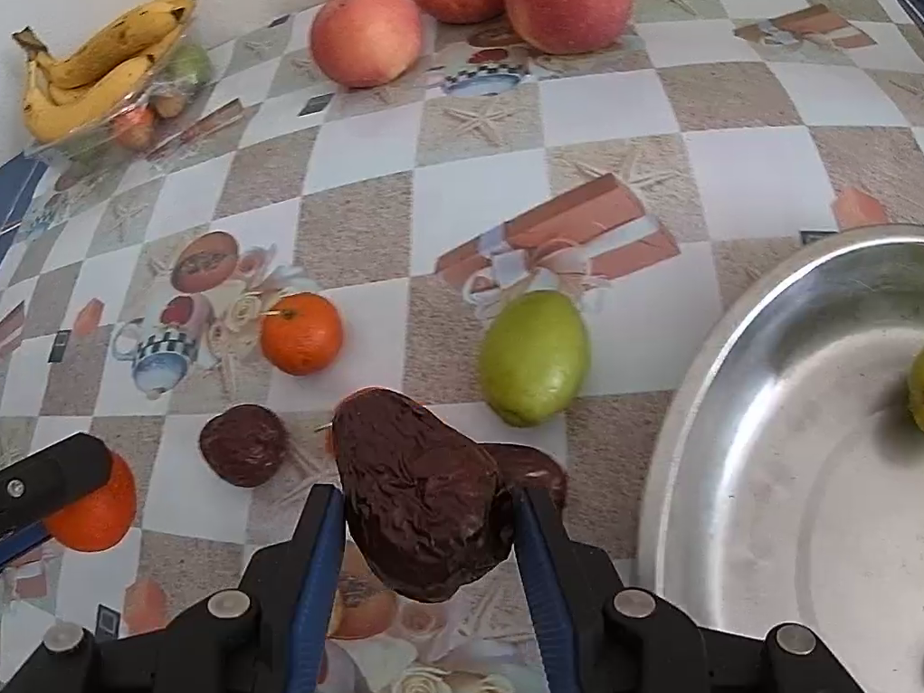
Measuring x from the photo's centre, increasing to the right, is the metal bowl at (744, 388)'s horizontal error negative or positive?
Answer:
positive
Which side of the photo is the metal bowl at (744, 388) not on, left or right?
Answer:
left
